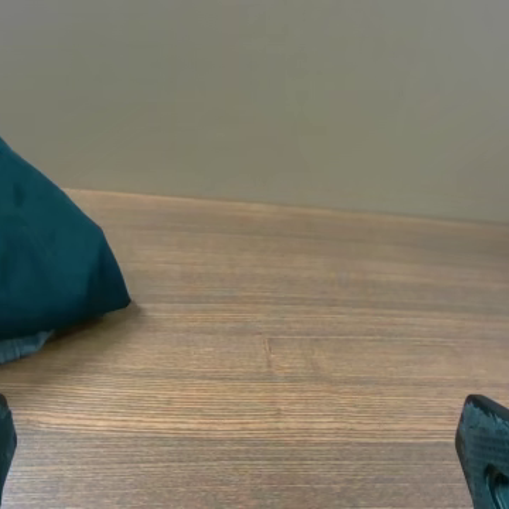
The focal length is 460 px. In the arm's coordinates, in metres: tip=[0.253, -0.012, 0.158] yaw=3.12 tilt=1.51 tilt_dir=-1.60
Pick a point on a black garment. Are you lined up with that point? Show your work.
Black garment: at (4, 275)
Spot straight below the gripper: below the picture
Error right in the picture: about -0.141 m
Error up in the picture: about 0.185 m
Picture right, in the arm's axes = (cos(yaw), sin(yaw)) = (cos(3.12), sin(3.12)) = (-1.000, 0.022)
Picture up, in the arm's axes = (-sin(yaw), cos(yaw)) = (-0.022, -1.000)
Move = error right * picture right + error up * picture up = -0.141 * (-1.000, 0.022) + 0.185 * (-0.022, -1.000) = (0.137, -0.188) m
Goal = tip + move = (0.253, -0.012) + (0.137, -0.188) = (0.390, -0.200) m
Length of the move = sqrt(0.137^2 + (-0.188)^2) = 0.233 m
Lined up (within 0.02 m)? 0.233 >= 0.02, so no
